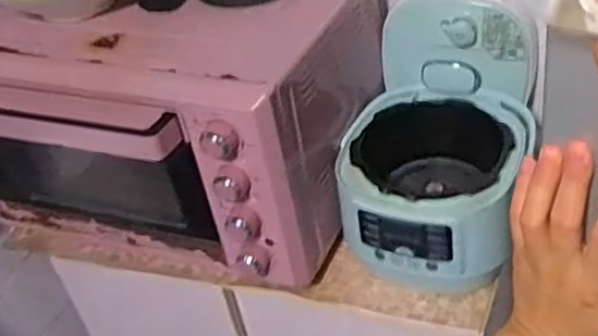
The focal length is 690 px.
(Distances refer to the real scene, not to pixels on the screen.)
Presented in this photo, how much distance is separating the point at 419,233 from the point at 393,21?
1.109 ft

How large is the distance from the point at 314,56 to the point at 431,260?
0.288 m

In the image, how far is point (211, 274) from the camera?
39.96 inches

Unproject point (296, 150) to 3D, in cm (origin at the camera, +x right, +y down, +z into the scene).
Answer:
(0.0, -2.2, 84.8)

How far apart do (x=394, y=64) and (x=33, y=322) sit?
2.450 ft

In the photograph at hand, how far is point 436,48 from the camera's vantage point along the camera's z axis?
37.82 inches

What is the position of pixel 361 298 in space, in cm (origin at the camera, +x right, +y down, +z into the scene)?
(8.6, 17.2, 93.8)

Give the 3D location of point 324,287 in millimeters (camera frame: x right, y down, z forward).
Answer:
(38, 162, 976)

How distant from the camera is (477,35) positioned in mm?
928

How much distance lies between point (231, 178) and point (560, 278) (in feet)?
1.575

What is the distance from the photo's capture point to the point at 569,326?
0.411m

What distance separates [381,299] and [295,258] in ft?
0.431

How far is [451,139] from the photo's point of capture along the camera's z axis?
0.973 metres

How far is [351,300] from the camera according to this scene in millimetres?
954

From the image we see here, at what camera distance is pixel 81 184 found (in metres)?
1.332

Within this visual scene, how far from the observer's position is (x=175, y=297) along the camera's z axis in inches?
50.27

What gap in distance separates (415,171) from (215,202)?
0.942 ft

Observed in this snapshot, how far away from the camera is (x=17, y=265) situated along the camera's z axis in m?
1.204

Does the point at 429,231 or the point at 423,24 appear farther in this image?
the point at 423,24
